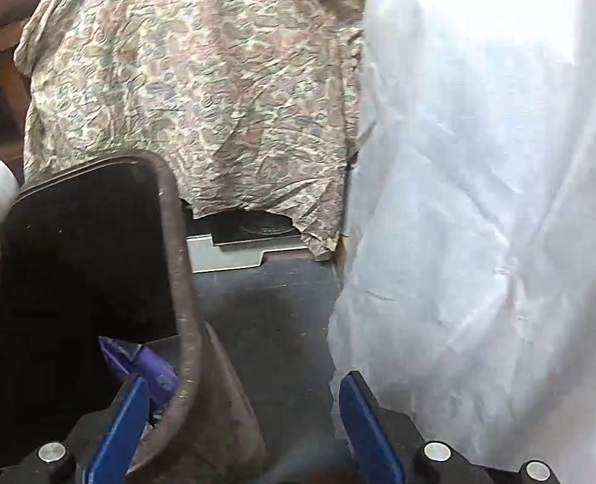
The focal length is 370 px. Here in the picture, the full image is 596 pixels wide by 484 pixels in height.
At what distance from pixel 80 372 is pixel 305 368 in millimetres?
444

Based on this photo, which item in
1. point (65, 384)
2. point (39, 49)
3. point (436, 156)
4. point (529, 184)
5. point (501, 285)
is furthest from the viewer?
point (39, 49)

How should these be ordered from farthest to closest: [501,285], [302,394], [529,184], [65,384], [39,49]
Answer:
[302,394] → [39,49] → [65,384] → [501,285] → [529,184]

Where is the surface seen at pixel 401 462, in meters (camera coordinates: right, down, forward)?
(0.025, 0.048, 0.071)

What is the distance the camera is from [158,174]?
0.293 meters

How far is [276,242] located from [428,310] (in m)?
0.609

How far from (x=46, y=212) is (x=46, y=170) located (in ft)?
1.132

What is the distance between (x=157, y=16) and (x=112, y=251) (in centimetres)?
36.3

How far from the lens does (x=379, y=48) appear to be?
313 mm

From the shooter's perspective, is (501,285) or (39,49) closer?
(501,285)

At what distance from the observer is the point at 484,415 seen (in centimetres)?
20.9

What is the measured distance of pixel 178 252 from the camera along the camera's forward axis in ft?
0.754

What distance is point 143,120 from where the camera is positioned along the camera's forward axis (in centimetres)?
56.8

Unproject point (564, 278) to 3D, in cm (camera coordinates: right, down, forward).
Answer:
(13.7, 1.4, 15.3)

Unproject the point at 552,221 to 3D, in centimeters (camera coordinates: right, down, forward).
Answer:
(13.7, -1.5, 16.6)

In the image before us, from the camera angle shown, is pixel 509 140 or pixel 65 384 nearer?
pixel 509 140

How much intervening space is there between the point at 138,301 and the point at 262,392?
35.4cm

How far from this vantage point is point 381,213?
1.124 feet

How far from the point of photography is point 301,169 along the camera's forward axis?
67.9 cm

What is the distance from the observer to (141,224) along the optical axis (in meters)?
0.364

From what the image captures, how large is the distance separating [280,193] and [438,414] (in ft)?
1.723

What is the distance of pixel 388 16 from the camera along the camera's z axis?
10.77 inches

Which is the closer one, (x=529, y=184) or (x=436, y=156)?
(x=529, y=184)
